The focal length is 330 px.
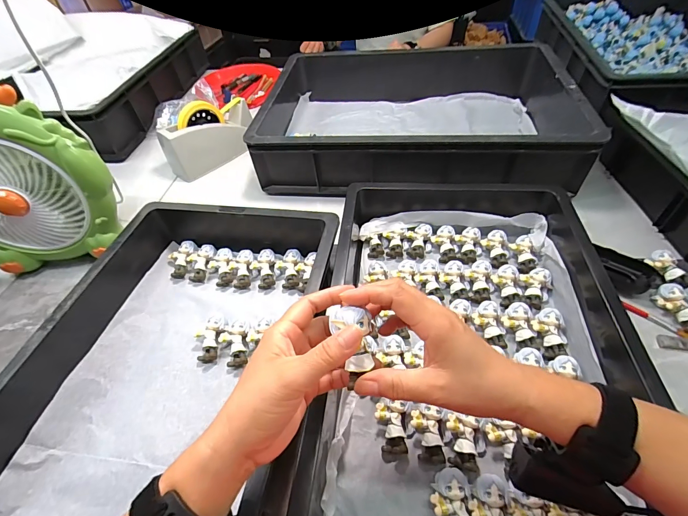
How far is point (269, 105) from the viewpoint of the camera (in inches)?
24.48

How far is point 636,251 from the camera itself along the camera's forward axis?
491 millimetres

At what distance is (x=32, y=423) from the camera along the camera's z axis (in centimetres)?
35.3

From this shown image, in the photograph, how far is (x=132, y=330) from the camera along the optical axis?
44.0 cm

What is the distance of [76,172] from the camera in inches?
17.35

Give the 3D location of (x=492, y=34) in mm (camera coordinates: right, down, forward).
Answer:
(717, -1076, 1613)

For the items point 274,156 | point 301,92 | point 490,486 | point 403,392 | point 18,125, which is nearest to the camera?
point 403,392

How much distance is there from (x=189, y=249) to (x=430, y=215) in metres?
0.372

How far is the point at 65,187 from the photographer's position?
45.9cm

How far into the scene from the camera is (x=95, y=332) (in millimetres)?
415

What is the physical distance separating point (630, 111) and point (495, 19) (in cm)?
152.2

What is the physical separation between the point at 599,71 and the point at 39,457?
987 mm

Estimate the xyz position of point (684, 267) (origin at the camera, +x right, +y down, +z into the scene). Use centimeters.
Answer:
(43.9, 1.2, 43.1)

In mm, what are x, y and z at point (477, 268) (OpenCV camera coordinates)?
(186, 15, 466)

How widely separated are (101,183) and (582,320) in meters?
0.643

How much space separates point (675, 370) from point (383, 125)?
0.624 m

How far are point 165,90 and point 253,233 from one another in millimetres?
587

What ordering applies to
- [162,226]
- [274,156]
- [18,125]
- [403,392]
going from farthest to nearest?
[274,156] > [162,226] > [18,125] > [403,392]

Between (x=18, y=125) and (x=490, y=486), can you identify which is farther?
(x=18, y=125)

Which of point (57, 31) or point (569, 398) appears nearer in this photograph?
point (569, 398)

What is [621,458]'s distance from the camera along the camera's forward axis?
218 millimetres

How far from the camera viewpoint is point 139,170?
2.309 ft

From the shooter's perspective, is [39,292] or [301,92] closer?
[39,292]
